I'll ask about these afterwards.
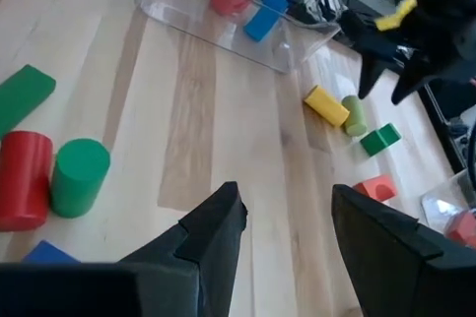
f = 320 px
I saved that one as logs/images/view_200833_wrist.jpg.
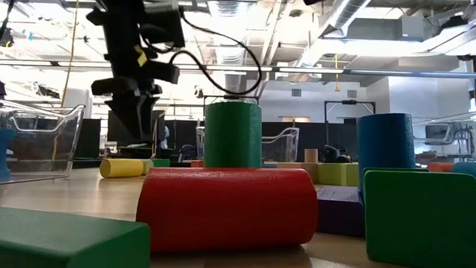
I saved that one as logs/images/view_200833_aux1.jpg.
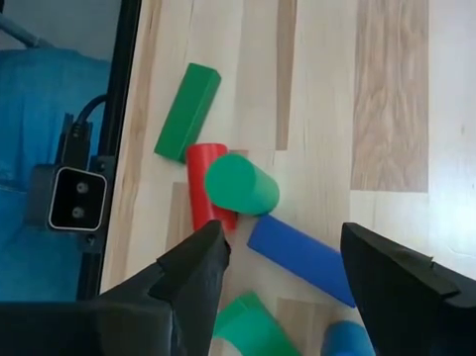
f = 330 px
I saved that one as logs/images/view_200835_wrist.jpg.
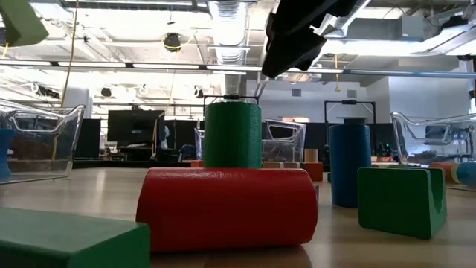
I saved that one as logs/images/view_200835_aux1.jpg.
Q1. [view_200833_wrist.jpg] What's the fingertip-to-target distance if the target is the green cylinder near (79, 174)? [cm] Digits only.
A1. 13.7

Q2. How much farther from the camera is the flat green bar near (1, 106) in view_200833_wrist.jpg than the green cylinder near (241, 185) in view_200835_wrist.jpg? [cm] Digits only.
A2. 5.4

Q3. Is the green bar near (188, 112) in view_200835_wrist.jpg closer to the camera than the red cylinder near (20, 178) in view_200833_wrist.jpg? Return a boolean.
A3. false

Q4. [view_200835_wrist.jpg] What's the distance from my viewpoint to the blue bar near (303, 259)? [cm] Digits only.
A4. 19.6

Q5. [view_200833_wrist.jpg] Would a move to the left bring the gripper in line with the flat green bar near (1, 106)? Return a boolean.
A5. true

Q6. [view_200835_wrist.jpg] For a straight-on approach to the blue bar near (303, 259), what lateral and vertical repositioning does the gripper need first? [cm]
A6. 1.9 to the right, 5.9 down

